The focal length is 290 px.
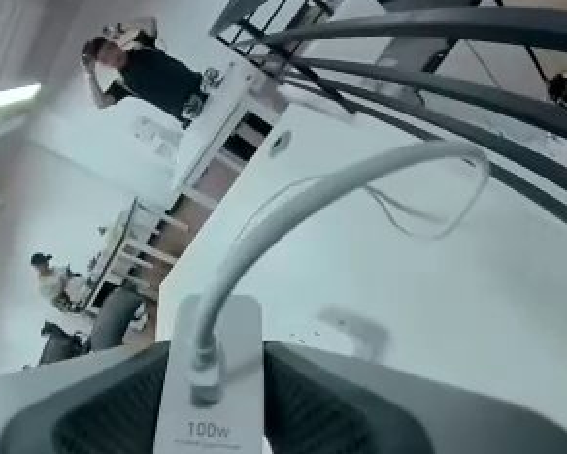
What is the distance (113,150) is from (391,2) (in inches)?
143.39

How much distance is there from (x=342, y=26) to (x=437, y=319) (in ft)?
1.989

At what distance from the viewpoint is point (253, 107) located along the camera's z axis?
1107mm

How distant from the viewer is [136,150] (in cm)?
336.9

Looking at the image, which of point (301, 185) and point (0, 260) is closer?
point (301, 185)

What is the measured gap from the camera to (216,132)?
1130 mm

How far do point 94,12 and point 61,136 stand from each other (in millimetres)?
1618

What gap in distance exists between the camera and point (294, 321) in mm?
333

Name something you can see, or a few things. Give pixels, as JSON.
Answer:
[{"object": "cable", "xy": [268, 237]}]

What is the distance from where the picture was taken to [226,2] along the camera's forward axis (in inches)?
104.16

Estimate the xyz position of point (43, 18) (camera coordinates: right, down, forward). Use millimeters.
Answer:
(-2620, -2374, 2129)

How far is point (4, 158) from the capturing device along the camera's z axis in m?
2.796

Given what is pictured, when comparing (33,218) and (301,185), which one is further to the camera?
(33,218)

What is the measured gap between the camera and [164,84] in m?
1.584

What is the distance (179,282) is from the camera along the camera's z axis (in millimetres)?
659

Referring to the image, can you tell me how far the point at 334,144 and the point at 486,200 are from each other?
0.772 feet

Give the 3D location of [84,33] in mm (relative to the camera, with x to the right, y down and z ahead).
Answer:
(-2178, -2201, 2412)

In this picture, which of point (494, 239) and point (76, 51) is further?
point (76, 51)
